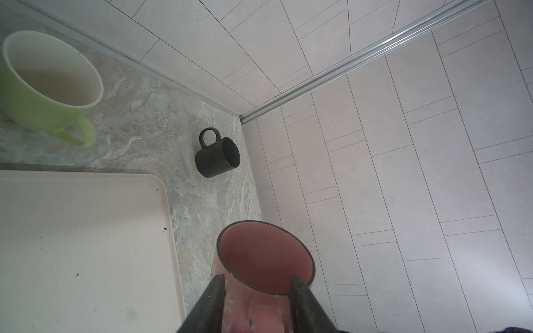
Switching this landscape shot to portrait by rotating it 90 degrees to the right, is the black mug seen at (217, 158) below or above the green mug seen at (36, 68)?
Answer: below
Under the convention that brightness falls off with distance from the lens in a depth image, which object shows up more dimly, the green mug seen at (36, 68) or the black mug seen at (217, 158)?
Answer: the black mug
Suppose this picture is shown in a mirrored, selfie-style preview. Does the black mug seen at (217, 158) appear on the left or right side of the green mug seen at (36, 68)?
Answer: left
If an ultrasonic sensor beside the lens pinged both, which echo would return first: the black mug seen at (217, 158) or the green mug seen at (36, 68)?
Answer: the green mug
